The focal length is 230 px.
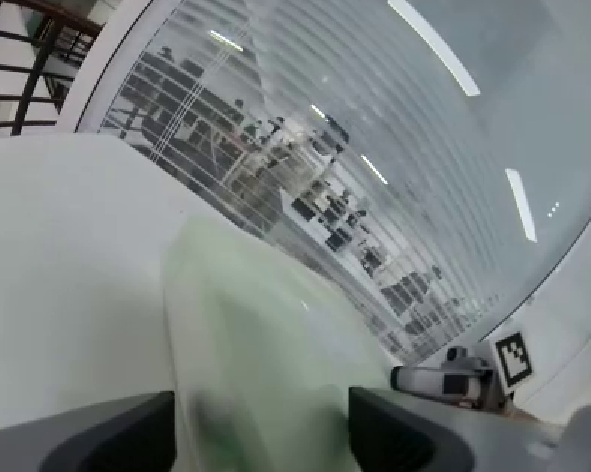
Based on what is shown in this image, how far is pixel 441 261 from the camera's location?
467 mm

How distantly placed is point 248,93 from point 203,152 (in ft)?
0.391

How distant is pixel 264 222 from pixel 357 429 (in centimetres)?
36.5

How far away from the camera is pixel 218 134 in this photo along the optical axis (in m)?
0.356

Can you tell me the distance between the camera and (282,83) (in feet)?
1.123

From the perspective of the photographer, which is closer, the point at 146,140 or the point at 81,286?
the point at 81,286

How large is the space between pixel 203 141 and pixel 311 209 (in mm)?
218

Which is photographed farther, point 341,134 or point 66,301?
point 341,134

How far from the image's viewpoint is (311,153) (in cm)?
38.4

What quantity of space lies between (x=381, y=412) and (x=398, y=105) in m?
0.442

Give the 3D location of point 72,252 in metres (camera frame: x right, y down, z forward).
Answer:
(-0.143, 0.003, 0.107)

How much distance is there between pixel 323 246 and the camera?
1.441ft

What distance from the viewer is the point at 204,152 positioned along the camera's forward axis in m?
0.362

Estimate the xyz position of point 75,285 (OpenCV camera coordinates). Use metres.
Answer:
(-0.126, 0.022, 0.092)

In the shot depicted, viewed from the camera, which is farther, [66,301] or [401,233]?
[401,233]

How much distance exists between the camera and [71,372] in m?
0.058

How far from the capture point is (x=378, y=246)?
17.67 inches

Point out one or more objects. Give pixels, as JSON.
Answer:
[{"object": "folder", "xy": [231, 340]}]
